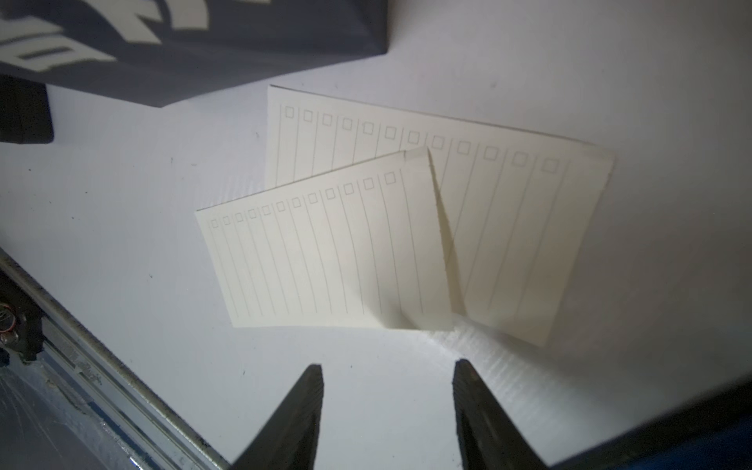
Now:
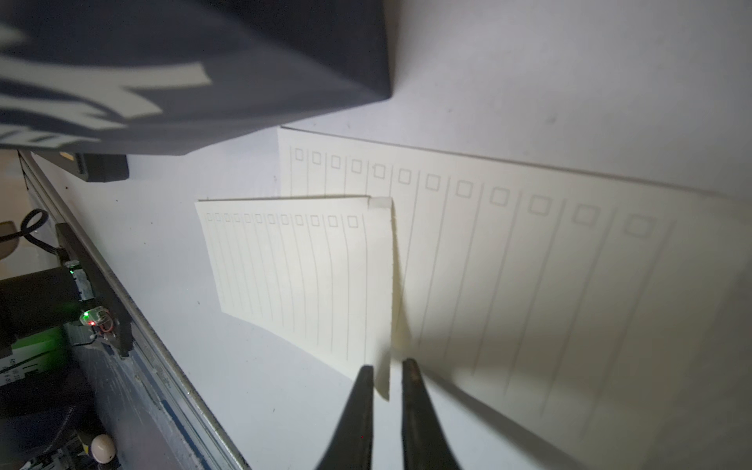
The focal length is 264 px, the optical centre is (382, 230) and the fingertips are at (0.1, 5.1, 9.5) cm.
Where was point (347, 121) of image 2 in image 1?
[335, 82]
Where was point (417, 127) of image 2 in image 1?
[399, 89]
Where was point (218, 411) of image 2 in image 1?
[170, 397]
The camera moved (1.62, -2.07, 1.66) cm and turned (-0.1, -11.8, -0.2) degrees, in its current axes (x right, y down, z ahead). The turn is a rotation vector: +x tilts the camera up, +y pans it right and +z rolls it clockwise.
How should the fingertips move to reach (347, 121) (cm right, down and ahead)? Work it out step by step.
In image 1: (335, 82)
Lens distortion: small
Corrected for the turn = (335, 82) rotated by (0.1, 11.8, 0.2) degrees = (390, 84)
Shift in x = 390 − 347 = 43 px
Pixels from centre = 390 − 382 = 8 px
Depth = (focal length × move right − pixels from centre × move ahead) ÷ shift = (264 × 1.62 − 8 × 1.66) ÷ 43 = (427.68 − 13.28) ÷ 43 = 414.4 ÷ 43 = 9.6 cm
Right of the camera ≈ -1.3 cm
Down from the camera ≈ -3.7 cm
Offset = (right, down, depth) − fingertips = (-1.3, -3.7, 9.6) − (0.1, 5.1, 9.5) = (-1.4, -8.8, 0.1) cm
If I closed now, would that point be between the fingertips? no
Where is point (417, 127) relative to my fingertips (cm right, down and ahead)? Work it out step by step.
In image 1: (399, 89)
Lens distortion: small, but non-square pixels can throw off triangulation
Depth ≈ 8.0 cm
Right of the camera ≈ 1.1 cm
Down from the camera ≈ -2.9 cm
Offset = (right, down, depth) − fingertips = (1.1, -2.9, 8.0) − (0.1, 5.1, 9.5) = (1.0, -8.0, -1.5) cm
If I closed now, would that point be between the fingertips? no
